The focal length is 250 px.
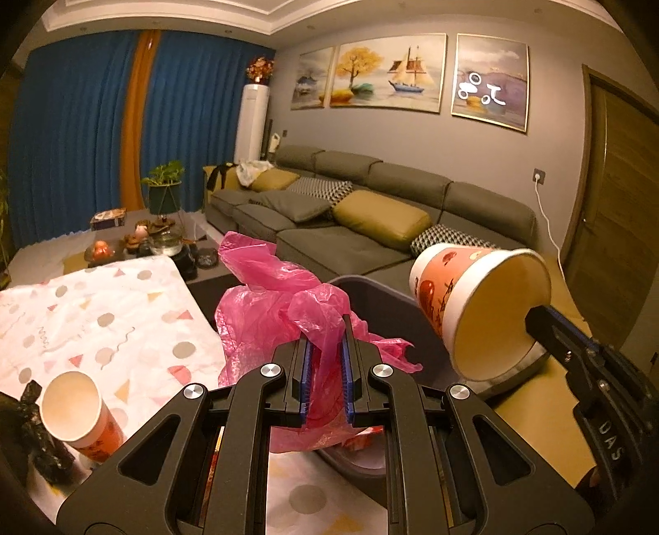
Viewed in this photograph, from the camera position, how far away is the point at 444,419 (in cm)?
6.0

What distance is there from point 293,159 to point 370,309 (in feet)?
8.10

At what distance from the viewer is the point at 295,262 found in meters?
1.42

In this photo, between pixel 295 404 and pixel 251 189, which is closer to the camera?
pixel 295 404

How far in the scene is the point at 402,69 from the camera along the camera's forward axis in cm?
162.3

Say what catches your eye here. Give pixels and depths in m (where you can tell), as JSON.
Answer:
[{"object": "patterned tablecloth", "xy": [102, 312]}, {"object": "crumpled pink bag", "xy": [284, 296], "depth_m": 0.118}]

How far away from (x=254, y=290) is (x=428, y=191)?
1.72 m

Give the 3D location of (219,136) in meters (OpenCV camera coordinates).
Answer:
(-1.404, -1.639, 2.782)

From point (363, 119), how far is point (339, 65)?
0.77 metres

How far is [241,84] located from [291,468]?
12.233 ft

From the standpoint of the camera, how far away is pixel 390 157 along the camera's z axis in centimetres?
195.9

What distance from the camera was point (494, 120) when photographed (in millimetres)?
1271

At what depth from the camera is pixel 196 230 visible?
1292mm

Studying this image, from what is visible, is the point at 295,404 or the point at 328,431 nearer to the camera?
the point at 295,404

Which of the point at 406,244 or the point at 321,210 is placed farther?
the point at 321,210

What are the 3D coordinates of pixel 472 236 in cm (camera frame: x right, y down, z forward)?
(93.0, -16.3, 141.3)

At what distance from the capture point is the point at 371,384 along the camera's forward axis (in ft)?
0.24

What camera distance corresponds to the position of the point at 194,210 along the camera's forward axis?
2.92 metres
